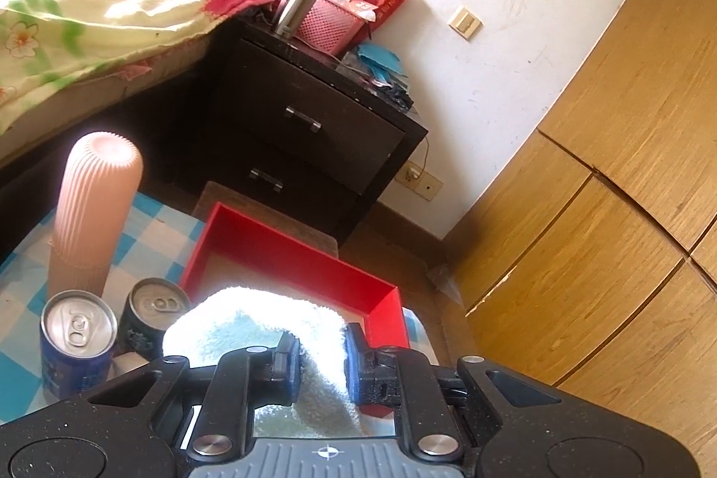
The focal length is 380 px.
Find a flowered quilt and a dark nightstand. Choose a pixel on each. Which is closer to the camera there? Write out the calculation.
Flowered quilt: pixel (42, 14), depth ≈ 28.1 cm
Dark nightstand: pixel (292, 130), depth ≈ 88.2 cm
Comparison: 28.1 < 88.2
Closer: flowered quilt
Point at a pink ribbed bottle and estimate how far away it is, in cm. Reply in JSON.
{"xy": [105, 167], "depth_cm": 21.7}
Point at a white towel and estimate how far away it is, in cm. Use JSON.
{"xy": [239, 317], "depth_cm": 13.7}
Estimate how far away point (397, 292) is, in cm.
54.8
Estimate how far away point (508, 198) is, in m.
1.190
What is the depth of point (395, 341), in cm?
49.2
